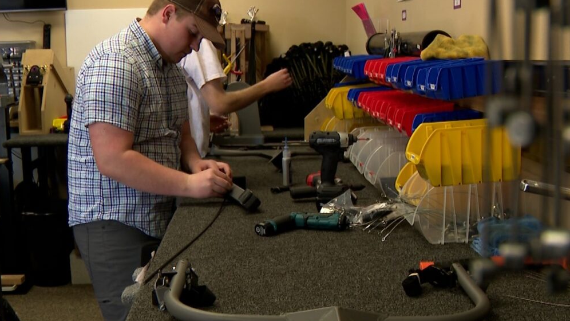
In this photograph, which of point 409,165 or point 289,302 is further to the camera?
point 409,165

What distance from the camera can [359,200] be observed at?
1.97 m

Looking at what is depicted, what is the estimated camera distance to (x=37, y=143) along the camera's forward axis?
364cm

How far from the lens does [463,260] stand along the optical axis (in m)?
1.33

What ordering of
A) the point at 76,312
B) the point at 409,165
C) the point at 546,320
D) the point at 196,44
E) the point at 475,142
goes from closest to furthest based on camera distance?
the point at 546,320 < the point at 475,142 < the point at 409,165 < the point at 196,44 < the point at 76,312

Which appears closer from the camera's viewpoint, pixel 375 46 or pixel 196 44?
pixel 196 44

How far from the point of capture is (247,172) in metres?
2.53

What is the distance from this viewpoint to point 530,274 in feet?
4.16

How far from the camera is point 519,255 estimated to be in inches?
13.7

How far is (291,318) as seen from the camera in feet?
3.38

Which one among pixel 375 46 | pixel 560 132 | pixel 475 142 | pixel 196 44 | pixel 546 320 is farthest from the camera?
pixel 375 46

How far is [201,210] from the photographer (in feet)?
6.24

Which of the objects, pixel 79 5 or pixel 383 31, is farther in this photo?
pixel 79 5

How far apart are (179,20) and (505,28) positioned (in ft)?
3.52

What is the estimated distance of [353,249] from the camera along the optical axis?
1505 millimetres

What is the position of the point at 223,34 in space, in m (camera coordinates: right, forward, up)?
(-0.42, 4.28, 0.86)

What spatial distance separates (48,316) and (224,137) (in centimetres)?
138

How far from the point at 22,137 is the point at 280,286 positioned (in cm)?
290

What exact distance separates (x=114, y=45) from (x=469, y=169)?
3.53 feet

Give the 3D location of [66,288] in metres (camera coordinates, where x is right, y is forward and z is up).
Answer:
(-1.32, 3.90, -0.77)

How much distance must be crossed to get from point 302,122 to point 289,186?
2059 mm

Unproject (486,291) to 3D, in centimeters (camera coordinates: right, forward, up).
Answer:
(40, 119, -26)

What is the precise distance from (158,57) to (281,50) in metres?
2.99
